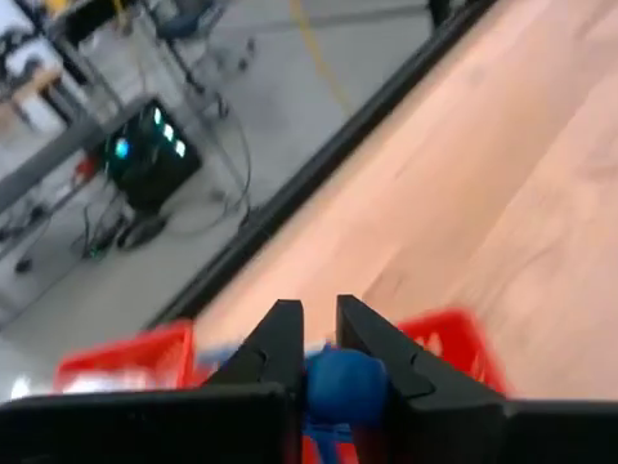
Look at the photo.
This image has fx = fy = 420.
[request] Between the spot at (39, 165) and the spot at (402, 375), what's closest to the camera?
[reply] spot at (402, 375)
[request] What is the distance between the camera and the spot at (200, 193)? Report lengths in metres. A rough figure will do.
[reply] 2.3
[request] Less than 7 meters from the camera: is that where the spot at (75, 197) is?
[reply] Yes.
[request] Of the spot at (17, 56) and the spot at (229, 222), which lies nearer to the camera?
[reply] spot at (229, 222)
[request] How far away does the spot at (359, 196) sit from the point where this was shot? Report lengths in metres. A rough figure will do.
[reply] 0.4
